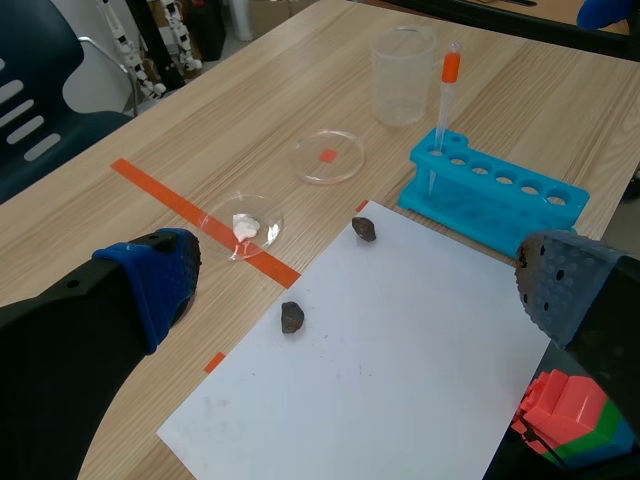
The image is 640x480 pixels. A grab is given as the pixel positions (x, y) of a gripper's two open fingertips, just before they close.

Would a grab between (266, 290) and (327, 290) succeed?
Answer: No

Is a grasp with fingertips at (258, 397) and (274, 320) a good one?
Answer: No

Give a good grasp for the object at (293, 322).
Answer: [[271, 321], [316, 318]]

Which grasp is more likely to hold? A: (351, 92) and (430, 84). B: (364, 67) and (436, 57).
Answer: B

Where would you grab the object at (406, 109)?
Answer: [[364, 64], [440, 63]]

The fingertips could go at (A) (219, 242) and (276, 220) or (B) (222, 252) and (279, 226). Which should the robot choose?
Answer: A

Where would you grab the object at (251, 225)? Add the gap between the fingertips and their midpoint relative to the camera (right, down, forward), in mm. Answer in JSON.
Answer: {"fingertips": [[225, 236], [268, 220]], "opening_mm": 49, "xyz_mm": [-81, -20, 418]}

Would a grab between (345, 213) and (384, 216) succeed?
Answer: No

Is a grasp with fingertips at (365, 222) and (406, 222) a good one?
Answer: No

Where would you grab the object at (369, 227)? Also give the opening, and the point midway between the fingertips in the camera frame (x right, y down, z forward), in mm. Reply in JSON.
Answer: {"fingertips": [[355, 209], [365, 260]], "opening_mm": 67, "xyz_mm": [37, -14, 398]}

